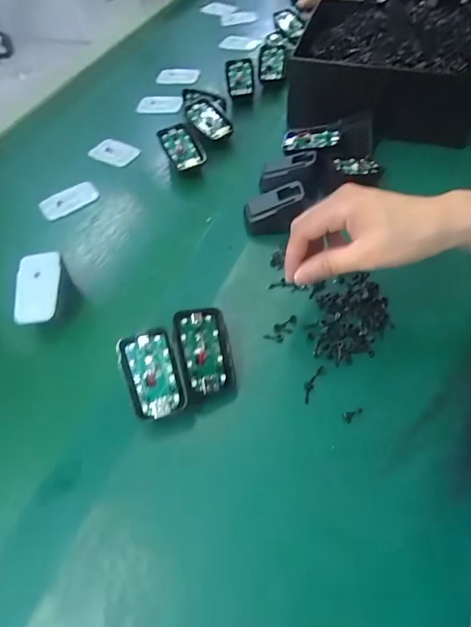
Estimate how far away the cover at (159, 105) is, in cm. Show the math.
Endpoints: (137, 105), (182, 105)
Actual span ≈ 7.0 cm
Span in pixels = 182 - 137 = 45 px
Focal length ≈ 400 px
Distance from the camera = focal length * actual span / span in pixels = 400 * 7.0 / 45 = 62.2 cm
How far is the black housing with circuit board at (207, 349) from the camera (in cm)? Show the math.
Endpoints: (195, 309), (211, 396)
Actual span ≈ 7.3 cm
Span in pixels = sqrt((211 - 195)^2 + (396 - 309)^2) = 88 px
Distance from the camera = focal length * actual span / span in pixels = 400 * 7.3 / 88 = 33.2 cm
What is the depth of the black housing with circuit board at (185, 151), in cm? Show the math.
Endpoints: (171, 126), (193, 169)
Actual span ≈ 6.1 cm
Span in pixels = sqrt((193 - 171)^2 + (169 - 126)^2) = 48 px
Distance from the camera = focal length * actual span / span in pixels = 400 * 6.1 / 48 = 50.8 cm
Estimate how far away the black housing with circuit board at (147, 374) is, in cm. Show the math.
Endpoints: (139, 333), (165, 417)
Actual span ≈ 6.9 cm
Span in pixels = sqrt((165 - 139)^2 + (417 - 333)^2) = 88 px
Distance from the camera = focal length * actual span / span in pixels = 400 * 6.9 / 88 = 31.4 cm
